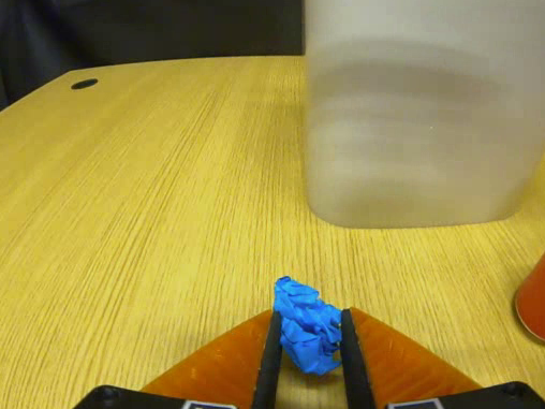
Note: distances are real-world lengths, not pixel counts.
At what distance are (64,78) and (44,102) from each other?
0.143 m

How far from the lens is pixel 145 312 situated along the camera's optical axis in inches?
6.99

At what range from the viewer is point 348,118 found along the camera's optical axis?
0.585 ft

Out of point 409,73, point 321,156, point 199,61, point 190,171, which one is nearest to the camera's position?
point 409,73

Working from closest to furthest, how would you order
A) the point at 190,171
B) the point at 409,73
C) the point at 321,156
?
the point at 409,73 < the point at 321,156 < the point at 190,171

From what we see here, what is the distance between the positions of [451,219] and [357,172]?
86mm

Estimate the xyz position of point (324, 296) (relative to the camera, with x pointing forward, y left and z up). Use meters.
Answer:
(0.185, -0.028, -0.059)

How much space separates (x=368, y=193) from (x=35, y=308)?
23.4cm

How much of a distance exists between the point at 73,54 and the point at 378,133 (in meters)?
0.782

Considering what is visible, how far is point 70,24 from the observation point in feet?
1.902

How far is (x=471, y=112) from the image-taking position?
0.163 m

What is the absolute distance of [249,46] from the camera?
0.619 metres

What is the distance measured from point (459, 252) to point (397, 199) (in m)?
0.060

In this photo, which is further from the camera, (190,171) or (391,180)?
(190,171)

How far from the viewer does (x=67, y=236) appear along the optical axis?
222mm

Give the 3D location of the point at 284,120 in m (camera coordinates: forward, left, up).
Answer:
(0.370, -0.013, 0.105)

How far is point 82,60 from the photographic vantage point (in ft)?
2.124

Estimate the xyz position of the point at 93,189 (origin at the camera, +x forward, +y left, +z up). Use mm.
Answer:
(268, 155, 12)

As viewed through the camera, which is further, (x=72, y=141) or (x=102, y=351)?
(x=72, y=141)

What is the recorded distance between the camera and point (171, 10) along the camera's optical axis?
57.1cm

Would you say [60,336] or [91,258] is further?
[91,258]

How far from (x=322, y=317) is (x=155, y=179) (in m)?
0.198

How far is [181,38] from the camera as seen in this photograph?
2.011 ft
